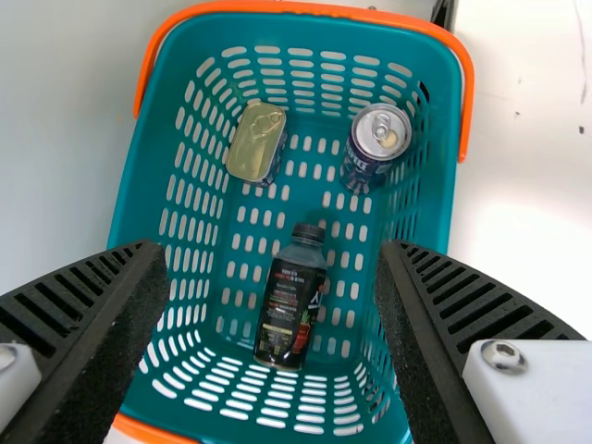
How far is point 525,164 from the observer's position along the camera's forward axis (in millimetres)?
330

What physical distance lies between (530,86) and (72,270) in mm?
398

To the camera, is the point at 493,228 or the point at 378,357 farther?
the point at 378,357

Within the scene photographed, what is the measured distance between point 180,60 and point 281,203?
0.22 meters

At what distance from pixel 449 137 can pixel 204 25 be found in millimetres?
236

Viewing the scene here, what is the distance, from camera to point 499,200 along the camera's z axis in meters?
0.33

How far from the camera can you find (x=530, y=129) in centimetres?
33.4

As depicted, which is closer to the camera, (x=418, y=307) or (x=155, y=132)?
(x=418, y=307)

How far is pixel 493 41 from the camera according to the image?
0.35m

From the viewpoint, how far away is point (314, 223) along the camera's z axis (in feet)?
1.56

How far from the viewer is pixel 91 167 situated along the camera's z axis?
40.9 centimetres

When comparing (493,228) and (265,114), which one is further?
(265,114)

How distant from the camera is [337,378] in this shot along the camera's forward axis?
0.42 m

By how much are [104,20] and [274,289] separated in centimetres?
37.3

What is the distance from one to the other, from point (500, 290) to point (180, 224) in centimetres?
33.7

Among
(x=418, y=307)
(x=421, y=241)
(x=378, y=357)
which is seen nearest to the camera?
(x=418, y=307)

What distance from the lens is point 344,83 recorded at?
40.3 cm

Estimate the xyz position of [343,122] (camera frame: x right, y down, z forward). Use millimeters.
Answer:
(63, -124, 478)

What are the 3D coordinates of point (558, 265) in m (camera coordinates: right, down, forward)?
(0.232, 0.044, 0.316)

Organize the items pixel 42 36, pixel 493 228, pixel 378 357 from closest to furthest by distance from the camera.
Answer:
pixel 493 228 < pixel 378 357 < pixel 42 36

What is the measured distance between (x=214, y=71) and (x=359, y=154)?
179 mm

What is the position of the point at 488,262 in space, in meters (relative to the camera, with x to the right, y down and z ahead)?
(0.173, 0.041, 0.321)

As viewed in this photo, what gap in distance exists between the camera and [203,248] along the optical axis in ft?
1.40
